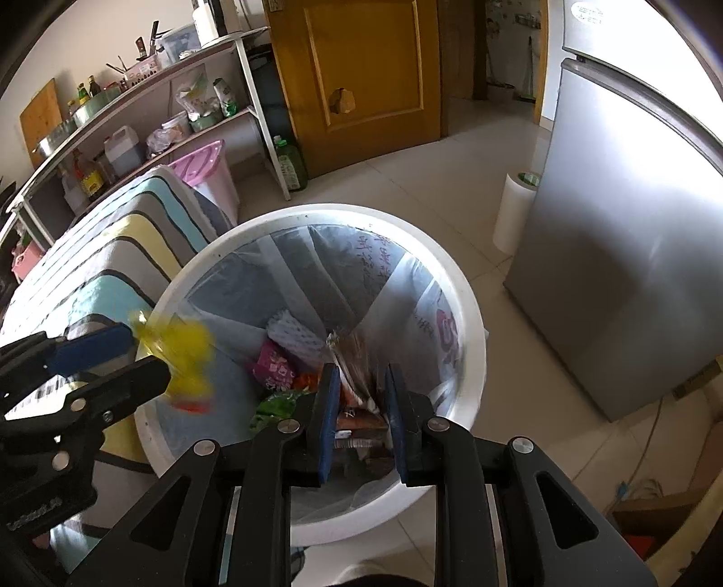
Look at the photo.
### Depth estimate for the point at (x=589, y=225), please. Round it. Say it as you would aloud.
Thirty-four centimetres.

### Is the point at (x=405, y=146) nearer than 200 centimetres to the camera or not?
Yes.

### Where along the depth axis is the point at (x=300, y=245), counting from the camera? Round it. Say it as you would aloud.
Twenty-five centimetres.

